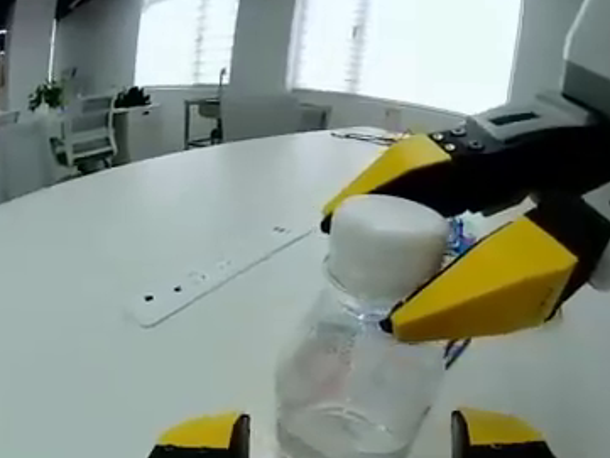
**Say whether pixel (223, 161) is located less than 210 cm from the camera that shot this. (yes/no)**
Yes.

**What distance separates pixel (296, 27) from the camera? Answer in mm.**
2604 mm.

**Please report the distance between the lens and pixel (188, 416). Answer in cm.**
21.3 cm.

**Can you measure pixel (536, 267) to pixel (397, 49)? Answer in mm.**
2633 mm.

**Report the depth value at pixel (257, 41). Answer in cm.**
280.1 cm.

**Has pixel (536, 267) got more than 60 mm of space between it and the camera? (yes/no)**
Yes.

